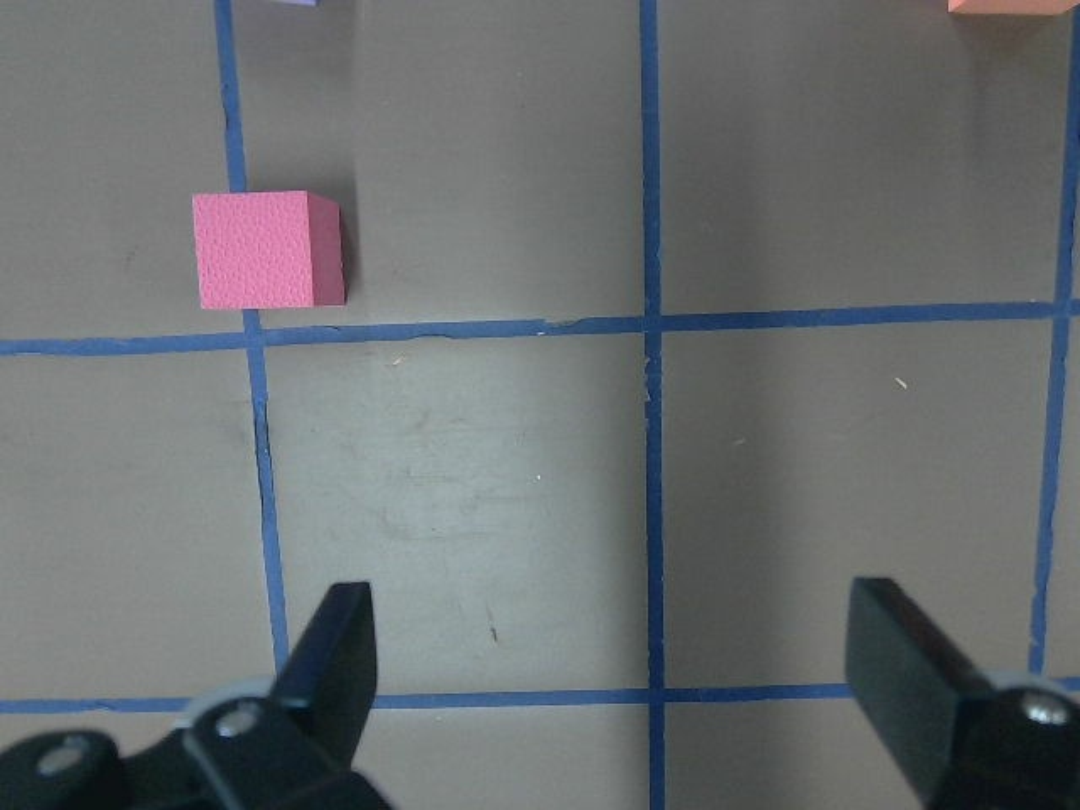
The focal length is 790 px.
### width of the pinkish-red block near (267,245)? Answer in a sentence.
The pinkish-red block near (267,245) measures 3.0 inches across.

### Estimate the distance from the camera to the pinkish-red block near (267,245). Answer in a sentence.
The camera is separated from the pinkish-red block near (267,245) by 16.1 inches.

